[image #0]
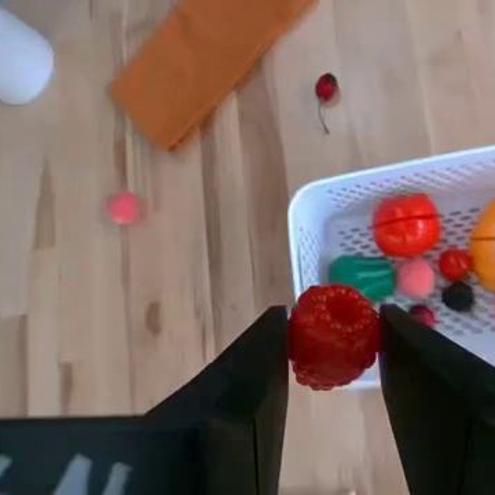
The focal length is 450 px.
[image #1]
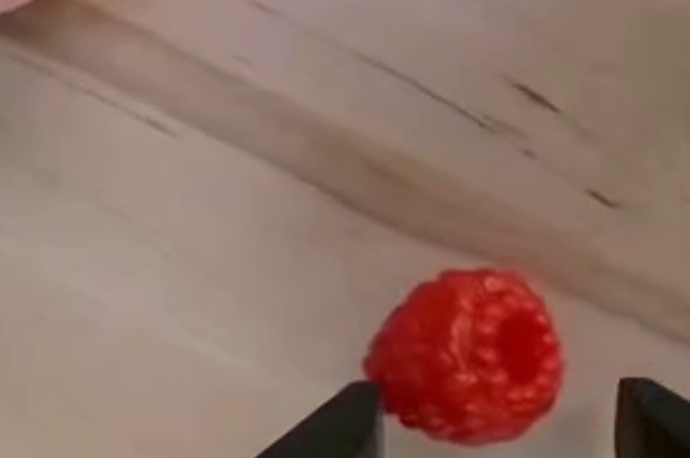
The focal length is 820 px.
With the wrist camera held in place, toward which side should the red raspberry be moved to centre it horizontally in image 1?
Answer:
Left
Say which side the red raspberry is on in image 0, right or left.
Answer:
Right
